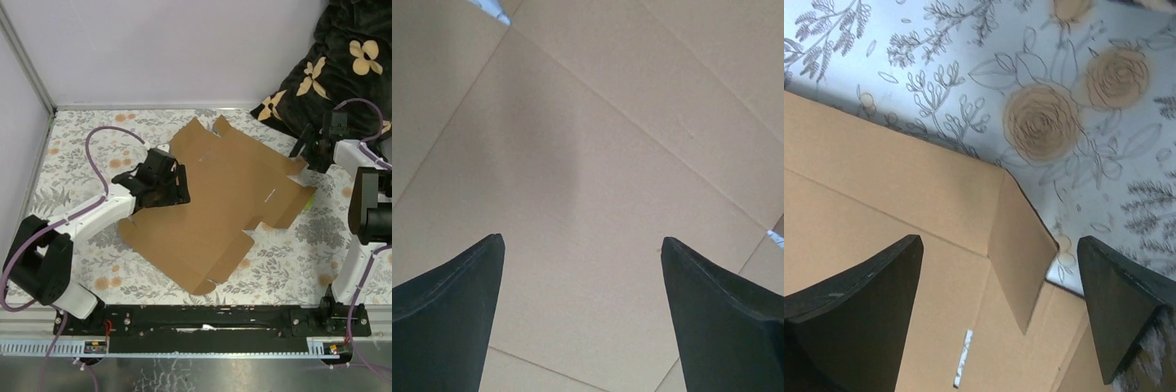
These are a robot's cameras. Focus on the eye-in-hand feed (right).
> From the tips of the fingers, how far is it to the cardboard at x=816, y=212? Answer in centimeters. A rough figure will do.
18
